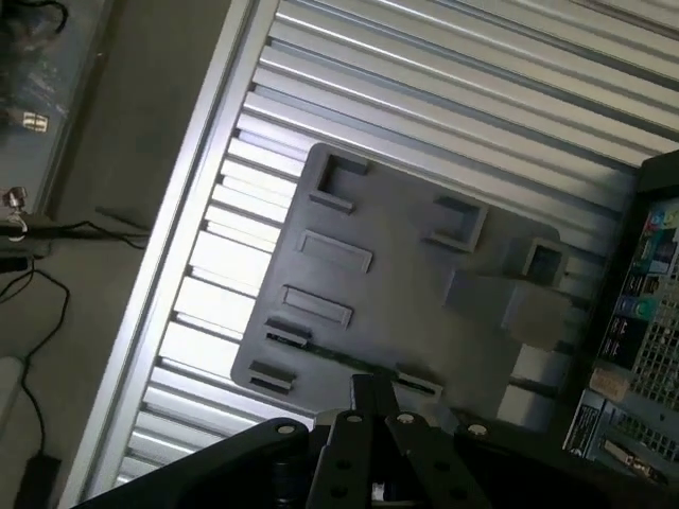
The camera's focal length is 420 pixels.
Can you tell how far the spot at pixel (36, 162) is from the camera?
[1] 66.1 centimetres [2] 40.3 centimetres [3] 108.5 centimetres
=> 3
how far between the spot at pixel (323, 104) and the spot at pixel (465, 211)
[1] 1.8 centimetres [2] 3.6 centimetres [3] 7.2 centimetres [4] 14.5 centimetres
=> 4
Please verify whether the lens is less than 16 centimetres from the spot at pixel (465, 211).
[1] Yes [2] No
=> 2
